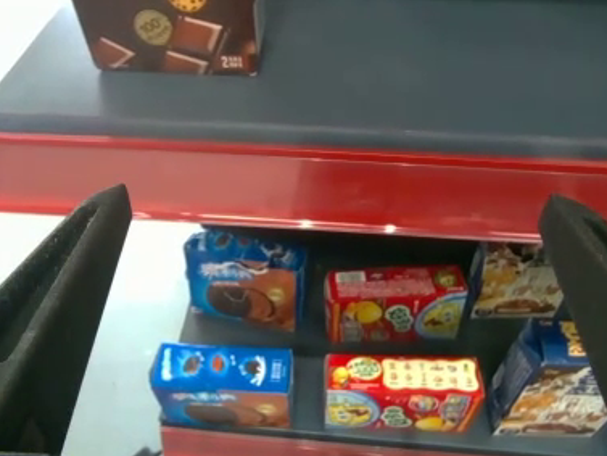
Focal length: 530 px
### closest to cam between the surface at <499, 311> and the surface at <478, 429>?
The surface at <478, 429>.

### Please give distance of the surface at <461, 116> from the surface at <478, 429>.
39.4 centimetres.

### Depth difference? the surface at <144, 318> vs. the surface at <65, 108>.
95.8 centimetres.

